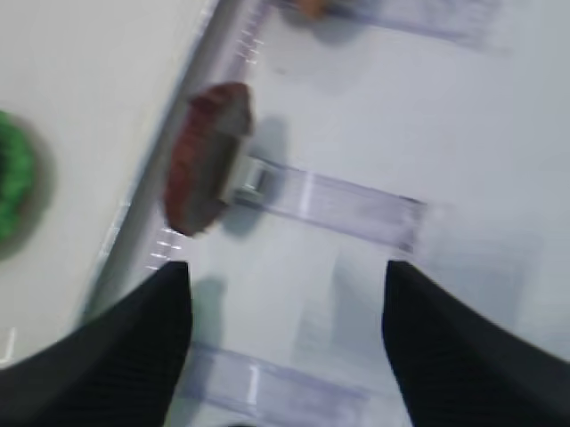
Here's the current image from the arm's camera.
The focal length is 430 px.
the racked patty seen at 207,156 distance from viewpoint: 210 mm
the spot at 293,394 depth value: 270 mm
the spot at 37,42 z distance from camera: 324 mm
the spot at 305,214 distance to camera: 284 mm
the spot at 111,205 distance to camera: 297 mm
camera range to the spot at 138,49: 314 mm
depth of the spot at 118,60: 314 mm
